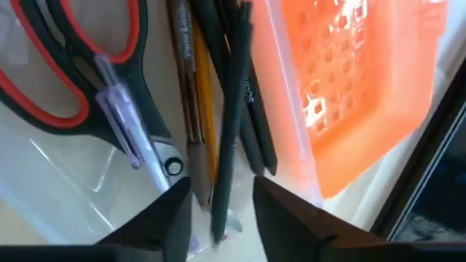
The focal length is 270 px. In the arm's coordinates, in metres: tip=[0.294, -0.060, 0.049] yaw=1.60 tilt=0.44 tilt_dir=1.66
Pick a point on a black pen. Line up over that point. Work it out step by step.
Black pen: at (228, 139)
Where the gripper would land: (189, 157)
Offset right in the image ≈ 0.018 m
Offset up in the image ≈ 0.010 m
Image right, in the arm's axes = (cos(yaw), sin(yaw)) = (cos(1.60), sin(1.60)) = (-0.029, 1.000)
Image up, in the arm's axes = (-sin(yaw), cos(yaw)) = (-1.000, -0.029)
Move = offset right × image right + offset up × image up = 0.018 × (-0.029, 1.000) + 0.010 × (-1.000, -0.029) = (-0.011, 0.018) m
Goal = tip + move = (0.294, -0.060) + (-0.011, 0.018) = (0.283, -0.042) m
Length of the move = √((-0.011)² + 0.018²) = 0.021 m
Lined up before moving (within 0.02 m)? 0.021 ≥ 0.02, so no
